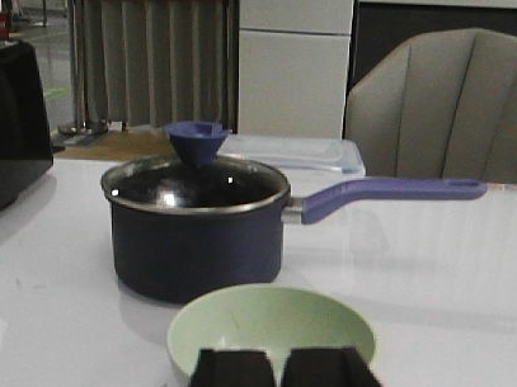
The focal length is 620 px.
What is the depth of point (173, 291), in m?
0.542
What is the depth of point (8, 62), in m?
0.728
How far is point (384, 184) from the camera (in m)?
0.574
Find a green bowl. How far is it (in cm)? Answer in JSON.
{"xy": [272, 317], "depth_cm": 46.5}
